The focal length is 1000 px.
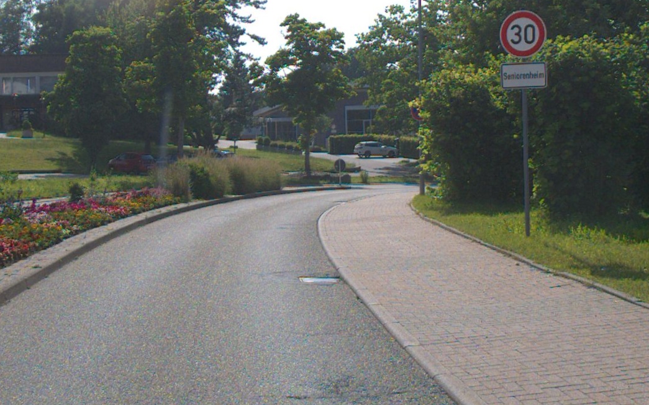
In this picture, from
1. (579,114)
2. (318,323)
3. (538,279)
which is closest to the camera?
(318,323)

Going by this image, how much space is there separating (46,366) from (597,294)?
498cm

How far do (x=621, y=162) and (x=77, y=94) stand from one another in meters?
53.7

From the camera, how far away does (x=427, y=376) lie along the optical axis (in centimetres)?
693

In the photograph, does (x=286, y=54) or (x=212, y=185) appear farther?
(x=286, y=54)

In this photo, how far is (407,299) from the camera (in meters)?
10.2

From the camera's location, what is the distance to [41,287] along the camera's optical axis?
11.2 m

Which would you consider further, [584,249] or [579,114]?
[579,114]

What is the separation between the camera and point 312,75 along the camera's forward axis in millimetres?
58343

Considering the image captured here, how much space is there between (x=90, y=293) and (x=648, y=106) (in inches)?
469

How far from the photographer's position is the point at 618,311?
855cm

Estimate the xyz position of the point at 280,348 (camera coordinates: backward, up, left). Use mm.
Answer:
(-7818, -1079, 343)

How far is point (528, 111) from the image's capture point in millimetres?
17204

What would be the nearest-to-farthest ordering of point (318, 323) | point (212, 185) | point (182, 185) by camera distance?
point (318, 323)
point (182, 185)
point (212, 185)

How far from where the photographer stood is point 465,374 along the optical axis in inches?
272

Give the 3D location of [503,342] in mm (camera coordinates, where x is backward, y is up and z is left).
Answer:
(-7754, -1011, -1362)

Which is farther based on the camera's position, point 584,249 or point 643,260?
point 584,249

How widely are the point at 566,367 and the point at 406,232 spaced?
34.5 ft

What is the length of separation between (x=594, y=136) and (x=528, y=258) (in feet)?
16.0

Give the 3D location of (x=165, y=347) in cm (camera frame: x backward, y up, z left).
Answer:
(-777, -107, 123)

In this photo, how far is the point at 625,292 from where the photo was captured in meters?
9.17

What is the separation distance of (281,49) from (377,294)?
48.3 meters

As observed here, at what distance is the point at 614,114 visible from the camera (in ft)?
54.1
